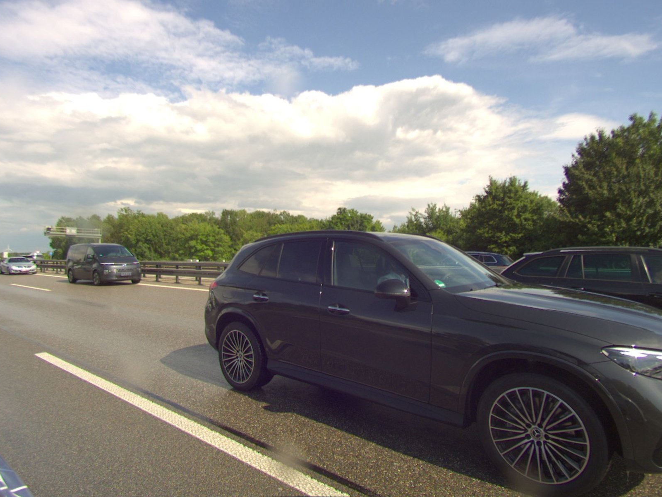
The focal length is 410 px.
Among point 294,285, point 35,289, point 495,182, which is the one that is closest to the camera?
point 294,285

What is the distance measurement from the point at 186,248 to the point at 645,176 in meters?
65.5

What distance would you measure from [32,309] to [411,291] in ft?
36.5

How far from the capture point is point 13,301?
503 inches

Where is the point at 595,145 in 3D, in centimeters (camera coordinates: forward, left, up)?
(3455, -2144, 816)

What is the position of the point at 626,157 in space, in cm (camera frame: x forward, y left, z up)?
(3256, -2252, 678)

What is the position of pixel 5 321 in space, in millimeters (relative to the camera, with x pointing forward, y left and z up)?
(8845, 7222, -1569)

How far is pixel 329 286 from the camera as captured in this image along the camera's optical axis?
14.2 feet

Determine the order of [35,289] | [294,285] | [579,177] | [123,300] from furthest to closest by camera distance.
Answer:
[579,177], [35,289], [123,300], [294,285]

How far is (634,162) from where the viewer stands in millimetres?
32579

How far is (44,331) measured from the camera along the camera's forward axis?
7.75 meters

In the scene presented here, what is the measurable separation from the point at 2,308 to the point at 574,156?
39543mm

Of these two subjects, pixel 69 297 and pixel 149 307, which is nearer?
pixel 149 307

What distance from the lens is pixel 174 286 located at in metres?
18.7

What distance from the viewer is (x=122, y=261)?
19.2m

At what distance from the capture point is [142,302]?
12227 millimetres

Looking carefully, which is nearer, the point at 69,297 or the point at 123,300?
the point at 123,300

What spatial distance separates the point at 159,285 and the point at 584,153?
3308 centimetres

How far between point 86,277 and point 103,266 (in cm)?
142

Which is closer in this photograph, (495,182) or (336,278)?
(336,278)

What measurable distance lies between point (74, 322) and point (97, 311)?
1443 millimetres

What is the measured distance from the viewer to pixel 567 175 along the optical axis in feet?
121

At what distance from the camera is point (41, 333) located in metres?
7.46
